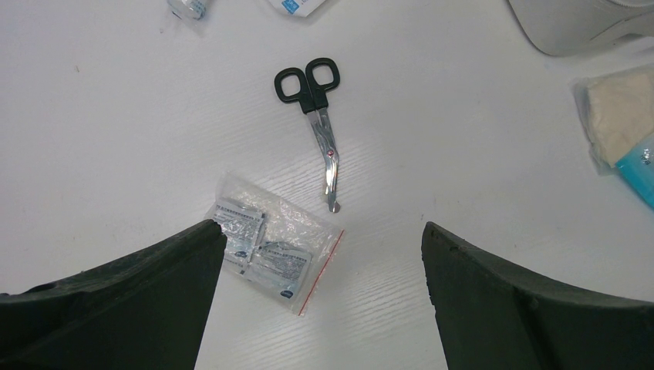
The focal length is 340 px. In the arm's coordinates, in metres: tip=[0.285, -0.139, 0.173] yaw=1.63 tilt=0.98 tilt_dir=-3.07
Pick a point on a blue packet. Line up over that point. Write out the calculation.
Blue packet: pixel (634, 166)
Where the gripper would land: (332, 223)
Gap right in the picture ≈ 0.275 m
Gap up in the picture ≈ 0.052 m
Picture right, in the arm's axes = (cos(yaw), sin(yaw)) = (cos(1.63), sin(1.63)) = (-0.059, 0.998)
Picture up, in the arm's axes = (-sin(yaw), cos(yaw)) = (-0.998, -0.059)
Move = gap right · picture right + gap up · picture up = 0.275 · (-0.059, 0.998) + 0.052 · (-0.998, -0.059) = (-0.068, 0.271) m
Goal = tip + move = (0.285, -0.139) + (-0.068, 0.271) = (0.217, 0.132) m
Distance to move = √((-0.068)² + 0.271²) = 0.279 m
Lined up to begin with (within 0.02 m)? 0.279 ≥ 0.02, so no
